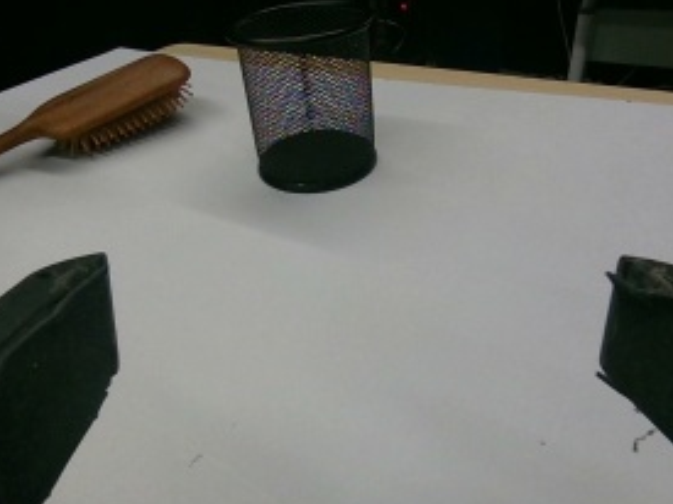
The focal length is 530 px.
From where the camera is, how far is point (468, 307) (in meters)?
0.247

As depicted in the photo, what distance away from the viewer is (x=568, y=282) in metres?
0.255

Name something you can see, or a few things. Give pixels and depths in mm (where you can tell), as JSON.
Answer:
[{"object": "hairbrush", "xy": [55, 113], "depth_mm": 401}, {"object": "mesh cup", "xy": [307, 96]}]

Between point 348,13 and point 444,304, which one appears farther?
point 348,13

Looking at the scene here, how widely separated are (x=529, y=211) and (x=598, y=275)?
6.0cm

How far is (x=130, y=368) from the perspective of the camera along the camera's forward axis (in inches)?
9.17

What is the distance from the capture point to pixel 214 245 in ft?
0.997

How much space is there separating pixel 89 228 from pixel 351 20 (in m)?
0.207

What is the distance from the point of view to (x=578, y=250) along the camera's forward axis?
0.893ft

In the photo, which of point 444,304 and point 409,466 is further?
point 444,304

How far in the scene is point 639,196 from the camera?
30.5 cm

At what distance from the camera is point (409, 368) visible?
0.222 meters

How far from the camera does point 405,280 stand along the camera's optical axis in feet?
0.875

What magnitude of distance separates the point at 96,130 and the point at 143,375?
254mm

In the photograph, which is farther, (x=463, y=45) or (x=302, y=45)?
(x=463, y=45)

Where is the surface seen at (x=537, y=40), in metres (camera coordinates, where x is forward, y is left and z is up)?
(1.802, -0.673, 0.713)

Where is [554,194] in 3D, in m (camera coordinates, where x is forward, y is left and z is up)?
(0.315, -0.126, 0.034)

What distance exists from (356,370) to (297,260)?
0.083 metres
